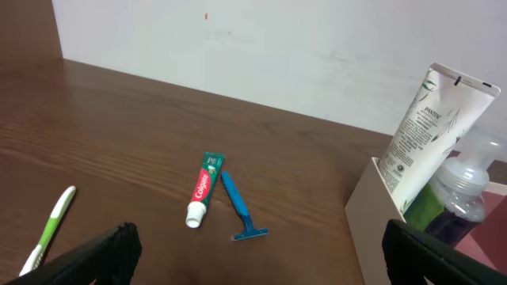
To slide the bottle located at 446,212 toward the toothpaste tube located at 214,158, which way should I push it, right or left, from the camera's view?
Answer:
Left.
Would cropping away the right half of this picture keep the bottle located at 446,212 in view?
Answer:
No.
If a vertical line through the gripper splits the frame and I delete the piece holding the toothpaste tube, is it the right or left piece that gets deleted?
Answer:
Left.
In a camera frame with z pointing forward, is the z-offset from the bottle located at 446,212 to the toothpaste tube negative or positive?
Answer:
Positive.
